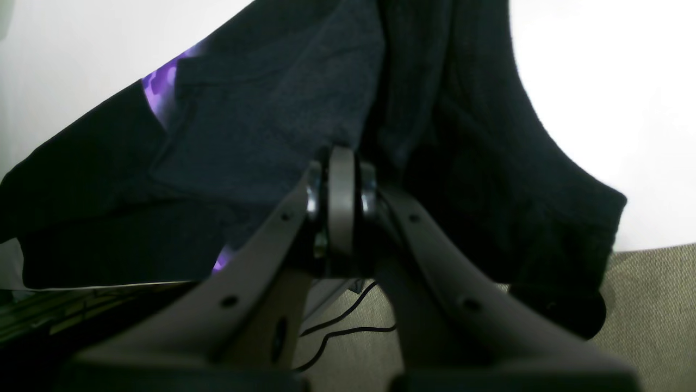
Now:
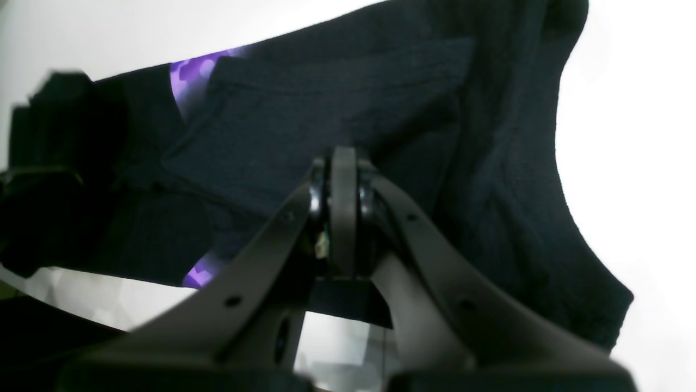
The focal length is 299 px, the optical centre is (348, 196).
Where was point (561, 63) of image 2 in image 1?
out of view
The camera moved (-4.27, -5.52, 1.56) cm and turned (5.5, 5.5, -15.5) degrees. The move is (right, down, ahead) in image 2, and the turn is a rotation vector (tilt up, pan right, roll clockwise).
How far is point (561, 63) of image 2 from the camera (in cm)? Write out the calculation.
In image 1: out of view, so can't triangulate
Depth ~ 16.3 cm
